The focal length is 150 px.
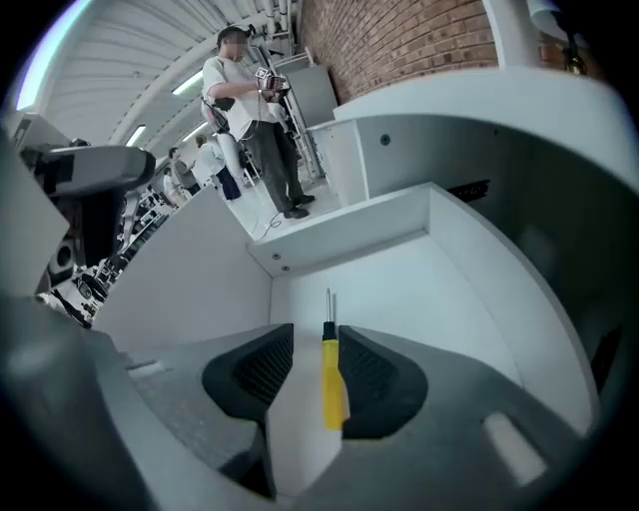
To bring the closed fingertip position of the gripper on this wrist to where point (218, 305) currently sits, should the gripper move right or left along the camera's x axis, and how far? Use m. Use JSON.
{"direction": "left", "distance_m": 0.098}

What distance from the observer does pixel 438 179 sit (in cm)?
19.1

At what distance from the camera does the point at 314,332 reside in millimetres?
179

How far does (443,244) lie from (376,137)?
173 millimetres

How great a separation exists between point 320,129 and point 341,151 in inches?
5.46

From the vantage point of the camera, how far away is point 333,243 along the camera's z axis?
0.728 feet

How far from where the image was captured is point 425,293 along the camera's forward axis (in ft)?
0.531

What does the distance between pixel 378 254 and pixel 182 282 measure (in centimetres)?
24.4

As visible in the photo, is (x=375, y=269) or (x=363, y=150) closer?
(x=363, y=150)

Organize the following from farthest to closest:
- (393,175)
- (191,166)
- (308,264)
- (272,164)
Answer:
1. (191,166)
2. (272,164)
3. (308,264)
4. (393,175)

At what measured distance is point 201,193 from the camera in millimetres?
153

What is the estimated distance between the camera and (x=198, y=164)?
2.029 m

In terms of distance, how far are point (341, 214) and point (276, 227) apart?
4.901 ft

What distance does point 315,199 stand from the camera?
1.696 metres

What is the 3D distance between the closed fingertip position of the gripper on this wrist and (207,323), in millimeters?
100

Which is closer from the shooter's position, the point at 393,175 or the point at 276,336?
the point at 276,336

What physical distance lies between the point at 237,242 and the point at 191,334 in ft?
0.449

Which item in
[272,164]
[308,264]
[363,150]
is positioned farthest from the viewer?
[272,164]

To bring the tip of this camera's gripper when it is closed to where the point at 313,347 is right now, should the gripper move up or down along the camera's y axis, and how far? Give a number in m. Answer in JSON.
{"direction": "down", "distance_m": 0.064}

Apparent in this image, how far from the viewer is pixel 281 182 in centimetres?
129.2

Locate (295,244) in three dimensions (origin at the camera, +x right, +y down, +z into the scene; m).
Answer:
(-0.031, -0.012, 0.215)

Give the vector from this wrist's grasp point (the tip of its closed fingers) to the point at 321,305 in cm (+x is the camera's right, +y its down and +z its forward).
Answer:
(1.4, 2.0, 9.2)

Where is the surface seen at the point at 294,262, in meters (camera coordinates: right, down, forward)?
(-0.037, 0.017, 0.240)

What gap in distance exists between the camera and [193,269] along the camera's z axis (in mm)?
123

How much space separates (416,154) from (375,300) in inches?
8.25

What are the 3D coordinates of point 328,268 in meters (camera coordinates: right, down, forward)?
(0.019, 0.025, 0.231)
